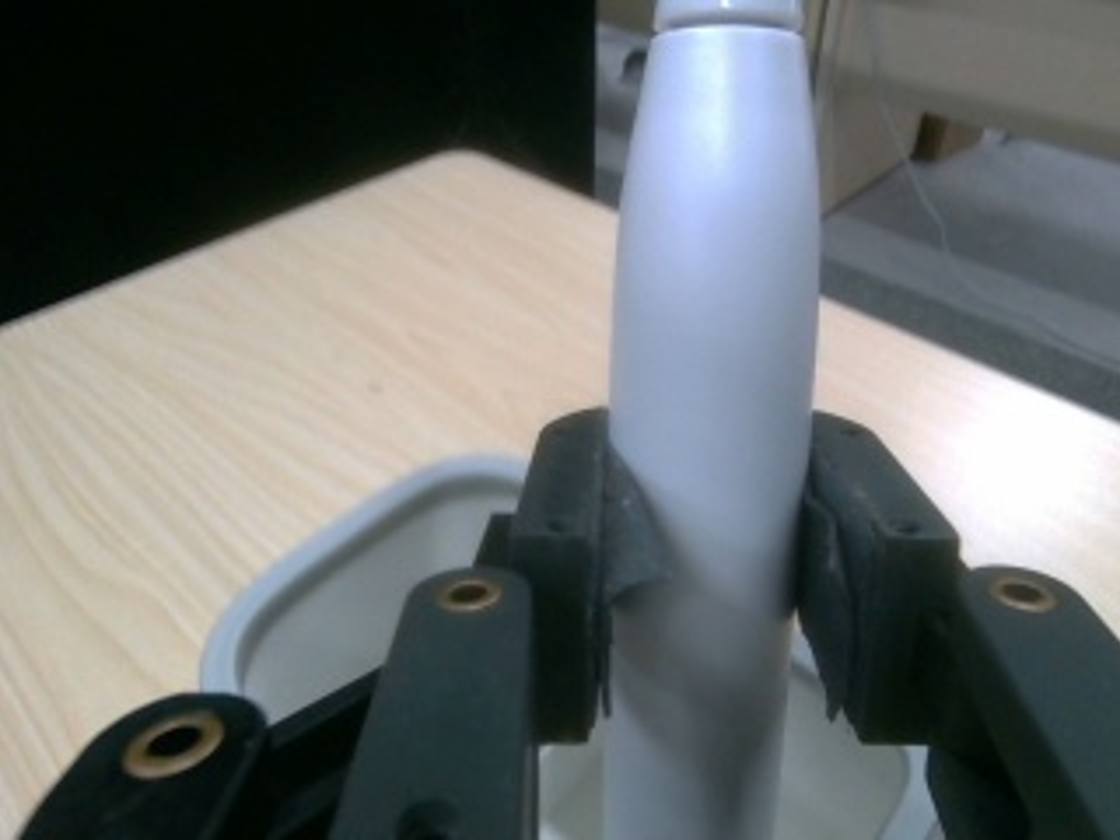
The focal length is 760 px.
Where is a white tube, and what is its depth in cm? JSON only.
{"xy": [719, 204], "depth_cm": 8.1}
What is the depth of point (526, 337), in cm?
38.0
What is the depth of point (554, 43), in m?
1.368
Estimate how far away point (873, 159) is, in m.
1.918
